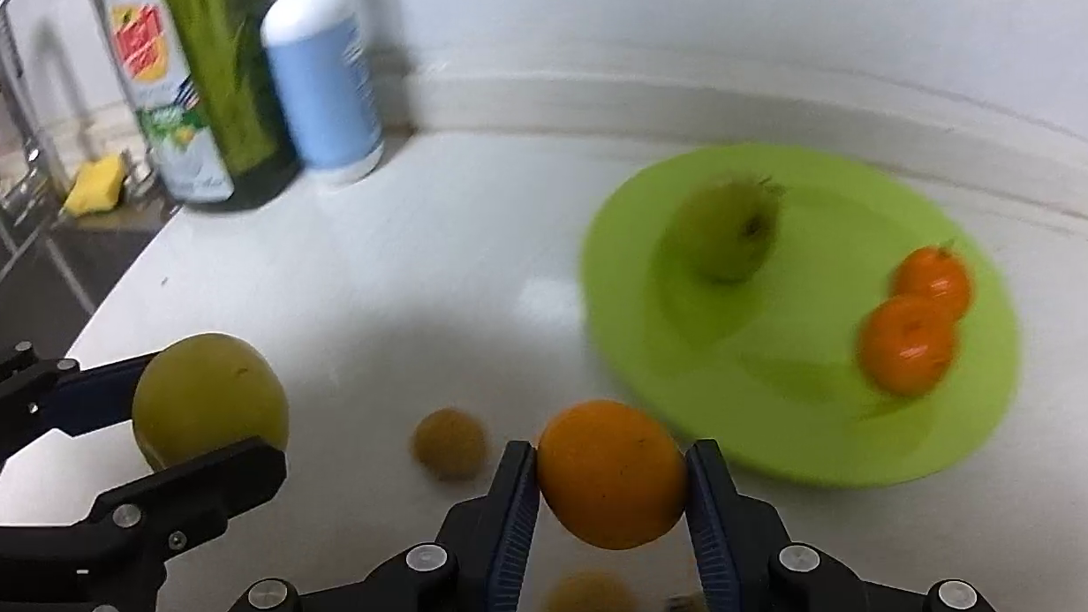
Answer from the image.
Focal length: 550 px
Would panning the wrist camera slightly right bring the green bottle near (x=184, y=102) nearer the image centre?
No.
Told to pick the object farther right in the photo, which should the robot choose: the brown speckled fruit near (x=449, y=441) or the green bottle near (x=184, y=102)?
The brown speckled fruit.
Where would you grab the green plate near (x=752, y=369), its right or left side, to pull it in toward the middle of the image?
Left.
